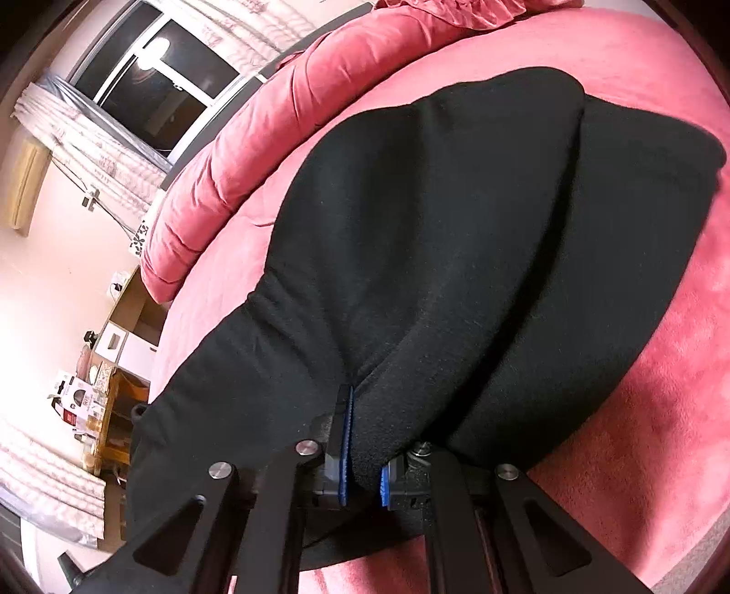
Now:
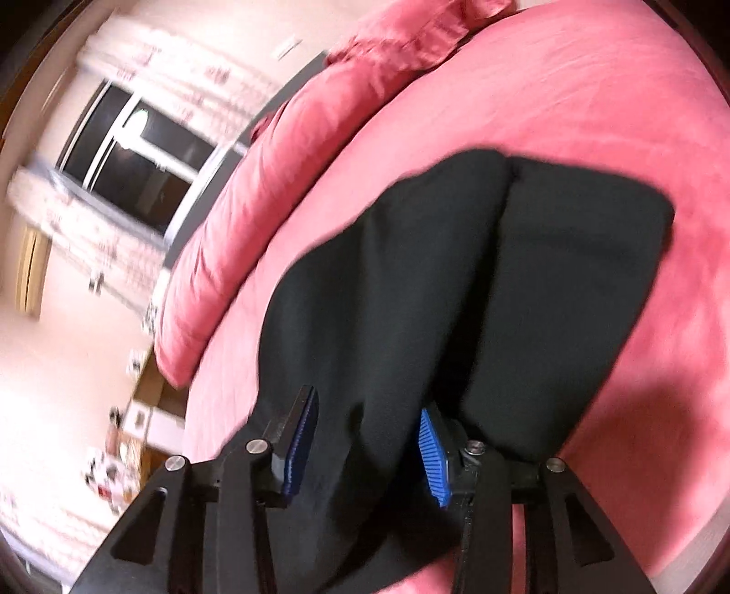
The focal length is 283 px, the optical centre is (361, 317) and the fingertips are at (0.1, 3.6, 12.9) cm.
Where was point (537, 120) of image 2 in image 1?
[595, 83]
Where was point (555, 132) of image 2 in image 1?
[613, 93]
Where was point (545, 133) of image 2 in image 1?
[604, 91]
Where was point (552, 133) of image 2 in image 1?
[611, 93]
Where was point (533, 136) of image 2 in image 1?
[593, 90]
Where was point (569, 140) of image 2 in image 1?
[628, 100]
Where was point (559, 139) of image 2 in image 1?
[618, 97]
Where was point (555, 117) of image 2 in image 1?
[613, 84]
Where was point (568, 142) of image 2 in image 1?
[626, 102]
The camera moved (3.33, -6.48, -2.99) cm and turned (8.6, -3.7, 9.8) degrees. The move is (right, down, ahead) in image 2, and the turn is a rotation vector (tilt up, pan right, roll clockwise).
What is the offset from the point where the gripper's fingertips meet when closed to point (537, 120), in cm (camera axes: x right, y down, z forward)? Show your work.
Match in image 1: (595, 83)
Lens distortion: too large to triangulate
Depth by eye ~ 16.6 cm
Right of the camera ~ 15.5 cm
Down from the camera ~ -17.4 cm
From the fingertips = (right, down, depth) - fingertips = (15.5, -17.4, 16.6) - (0.1, 3.6, 12.9) = (15.4, -21.0, 3.7) cm
Between the fingers? no
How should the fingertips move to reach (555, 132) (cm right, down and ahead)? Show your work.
Match in image 1: (613, 93)
Lens distortion: too large to triangulate
Depth by eye ~ 14.7 cm
Right of the camera ~ 15.4 cm
Down from the camera ~ -14.7 cm
From the fingertips = (right, down, depth) - fingertips = (15.4, -14.7, 14.7) - (0.1, 3.6, 12.9) = (15.3, -18.3, 1.8) cm
Between the fingers? no
